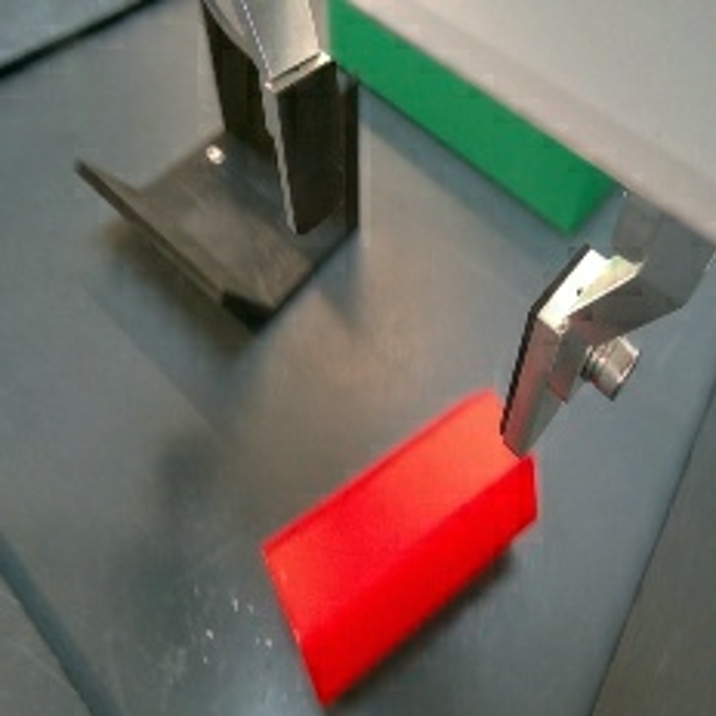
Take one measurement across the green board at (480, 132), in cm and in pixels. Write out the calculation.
True size ≈ 22.7 cm
Endpoints: (330, 30), (593, 209)
Size in the image = √((593 - 330)² + (209 - 30)²) = 318 px
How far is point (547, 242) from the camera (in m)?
0.306
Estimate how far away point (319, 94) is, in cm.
16.3
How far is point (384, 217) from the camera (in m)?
0.310
